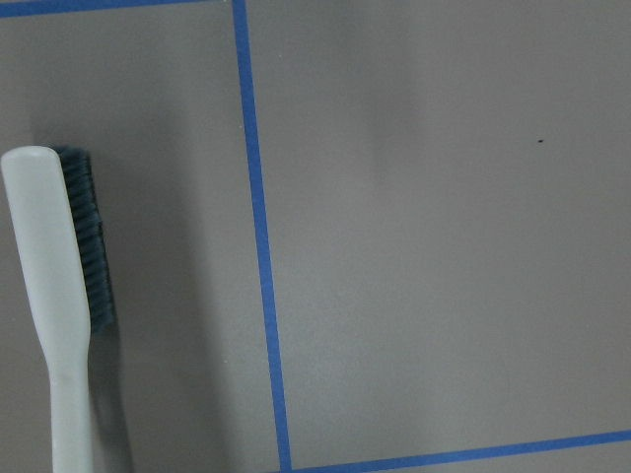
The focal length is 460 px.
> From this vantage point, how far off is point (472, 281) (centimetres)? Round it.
38
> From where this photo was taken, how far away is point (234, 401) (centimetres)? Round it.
38
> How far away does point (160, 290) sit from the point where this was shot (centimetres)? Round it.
37
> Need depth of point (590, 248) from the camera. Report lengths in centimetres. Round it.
38
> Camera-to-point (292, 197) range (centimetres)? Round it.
36
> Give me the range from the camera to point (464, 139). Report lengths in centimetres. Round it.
36
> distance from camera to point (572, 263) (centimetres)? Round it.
38
